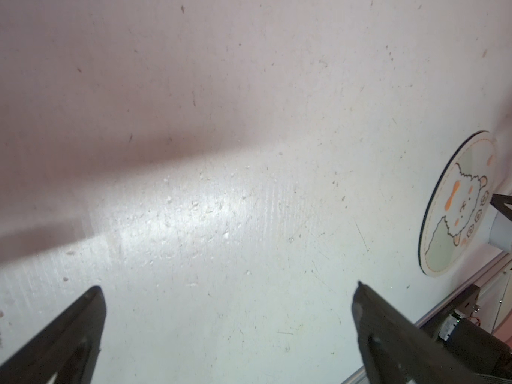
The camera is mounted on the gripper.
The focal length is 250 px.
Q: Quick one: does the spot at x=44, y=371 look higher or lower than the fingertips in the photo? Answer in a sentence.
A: The spot at x=44, y=371 is lower in the photo.
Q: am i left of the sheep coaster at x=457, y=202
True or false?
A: true
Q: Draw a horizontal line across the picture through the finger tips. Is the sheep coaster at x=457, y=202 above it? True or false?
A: True.
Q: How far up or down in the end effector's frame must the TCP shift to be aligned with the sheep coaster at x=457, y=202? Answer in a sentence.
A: The gripper's vertical error to the sheep coaster at x=457, y=202, expressed in its own frame, is 9.3 centimetres down.
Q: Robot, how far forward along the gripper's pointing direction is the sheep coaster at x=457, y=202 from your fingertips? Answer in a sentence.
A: Along where the gripper points, the separation between its tips and the sheep coaster at x=457, y=202 is 18.7 centimetres.
